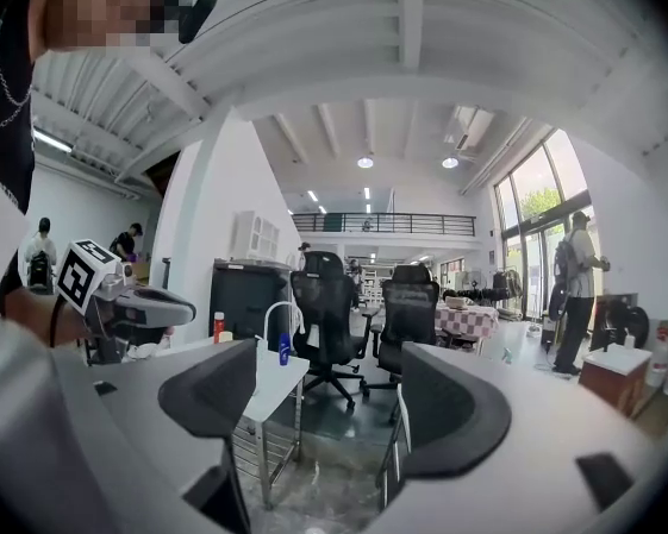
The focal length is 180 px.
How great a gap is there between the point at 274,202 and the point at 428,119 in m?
5.416

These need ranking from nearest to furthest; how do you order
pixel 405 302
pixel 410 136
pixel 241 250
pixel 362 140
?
pixel 405 302
pixel 241 250
pixel 410 136
pixel 362 140

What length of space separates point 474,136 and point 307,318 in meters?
6.689

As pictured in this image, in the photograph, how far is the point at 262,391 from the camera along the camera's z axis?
2.148 ft

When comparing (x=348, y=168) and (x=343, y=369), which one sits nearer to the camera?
(x=343, y=369)

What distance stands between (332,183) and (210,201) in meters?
6.677

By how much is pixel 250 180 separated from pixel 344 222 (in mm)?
4678

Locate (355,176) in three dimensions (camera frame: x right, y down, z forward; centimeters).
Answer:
(92.9, -376.6, 693.2)

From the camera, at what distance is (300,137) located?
19.381 feet

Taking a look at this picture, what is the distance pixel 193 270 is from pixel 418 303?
1.845 metres

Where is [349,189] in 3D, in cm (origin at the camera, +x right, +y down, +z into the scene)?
(66.7, -320.5, 703.0)

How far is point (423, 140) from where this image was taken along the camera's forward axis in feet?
17.311

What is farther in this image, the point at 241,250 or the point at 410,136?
the point at 410,136

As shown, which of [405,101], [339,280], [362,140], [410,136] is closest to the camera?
[339,280]

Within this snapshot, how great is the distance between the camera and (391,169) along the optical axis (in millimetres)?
6814

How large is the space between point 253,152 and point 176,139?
154.4 cm

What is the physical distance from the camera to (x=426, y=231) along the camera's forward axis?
6.499 m

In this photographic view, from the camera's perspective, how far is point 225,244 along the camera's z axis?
2.365 metres

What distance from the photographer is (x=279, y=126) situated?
5.082 m

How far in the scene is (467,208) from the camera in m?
6.111

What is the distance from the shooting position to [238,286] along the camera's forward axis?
1246 millimetres

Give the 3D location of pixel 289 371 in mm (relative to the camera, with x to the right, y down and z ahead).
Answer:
(-226, 557, 865)
